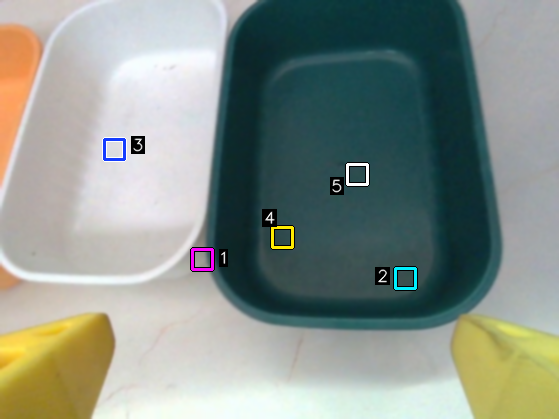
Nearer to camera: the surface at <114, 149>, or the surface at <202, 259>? surface at <202, 259>
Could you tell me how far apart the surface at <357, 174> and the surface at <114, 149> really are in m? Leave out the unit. 0.225
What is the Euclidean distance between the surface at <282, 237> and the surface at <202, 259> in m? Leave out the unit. 0.063
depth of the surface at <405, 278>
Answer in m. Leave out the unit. 0.238
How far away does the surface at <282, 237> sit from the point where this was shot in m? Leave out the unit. 0.265
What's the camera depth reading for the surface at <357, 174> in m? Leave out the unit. 0.270
